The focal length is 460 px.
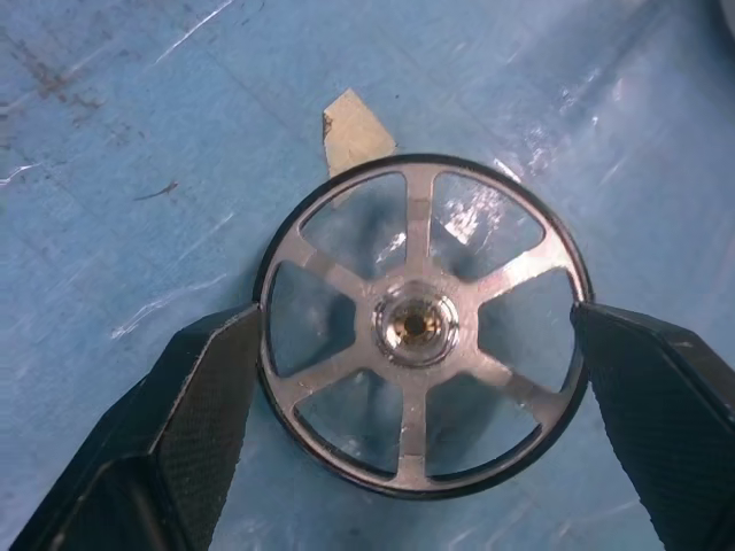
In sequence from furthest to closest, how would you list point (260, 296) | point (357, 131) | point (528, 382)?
point (357, 131), point (260, 296), point (528, 382)

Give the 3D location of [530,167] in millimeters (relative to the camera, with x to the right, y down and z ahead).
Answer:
(54, -38, 151)

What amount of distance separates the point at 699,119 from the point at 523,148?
7.4cm

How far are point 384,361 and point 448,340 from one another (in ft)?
0.050

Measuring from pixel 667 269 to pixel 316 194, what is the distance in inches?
4.85

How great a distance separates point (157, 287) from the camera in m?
0.128

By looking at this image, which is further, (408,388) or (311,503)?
(311,503)

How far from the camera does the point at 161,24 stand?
140 millimetres

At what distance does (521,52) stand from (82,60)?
0.466ft

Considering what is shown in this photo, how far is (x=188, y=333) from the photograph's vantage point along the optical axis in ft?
0.255

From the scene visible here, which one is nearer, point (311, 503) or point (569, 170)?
point (311, 503)

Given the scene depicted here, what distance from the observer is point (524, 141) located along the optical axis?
0.152m

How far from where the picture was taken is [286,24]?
14.4 cm

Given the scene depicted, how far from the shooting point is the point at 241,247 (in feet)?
0.437

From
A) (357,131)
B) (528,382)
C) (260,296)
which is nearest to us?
(528,382)

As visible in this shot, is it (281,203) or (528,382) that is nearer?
(528,382)

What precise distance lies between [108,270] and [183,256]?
0.069 ft

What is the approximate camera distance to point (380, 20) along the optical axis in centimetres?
14.8

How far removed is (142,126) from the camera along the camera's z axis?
135 mm

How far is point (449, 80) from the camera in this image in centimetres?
15.0

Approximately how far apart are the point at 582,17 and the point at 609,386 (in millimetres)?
140

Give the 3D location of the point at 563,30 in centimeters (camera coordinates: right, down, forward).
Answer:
(6.9, -8.9, 15.8)

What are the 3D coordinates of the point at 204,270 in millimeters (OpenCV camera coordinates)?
(-48, -3, 131)
